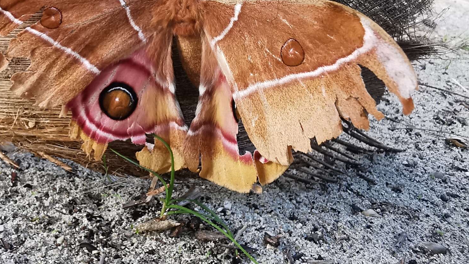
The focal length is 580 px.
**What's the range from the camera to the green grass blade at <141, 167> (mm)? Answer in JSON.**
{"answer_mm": 174}

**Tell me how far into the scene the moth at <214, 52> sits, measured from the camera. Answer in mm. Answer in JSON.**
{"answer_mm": 163}

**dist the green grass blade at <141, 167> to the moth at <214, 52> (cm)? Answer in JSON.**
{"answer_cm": 4.1}

